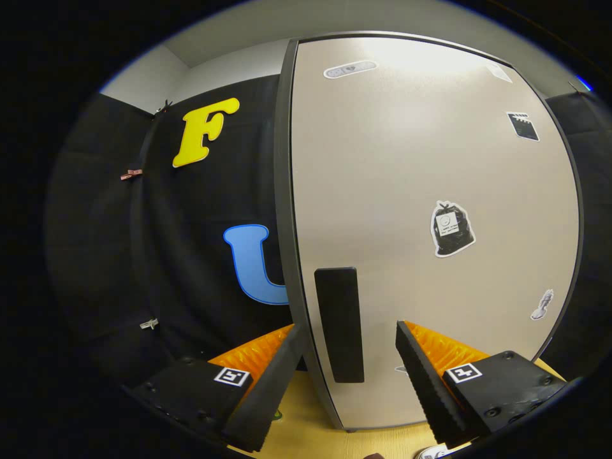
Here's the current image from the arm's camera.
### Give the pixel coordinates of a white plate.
I don't see a white plate.

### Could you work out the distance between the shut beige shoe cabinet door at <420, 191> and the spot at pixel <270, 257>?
Approx. 52.1 centimeters.

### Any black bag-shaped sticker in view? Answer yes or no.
Yes.

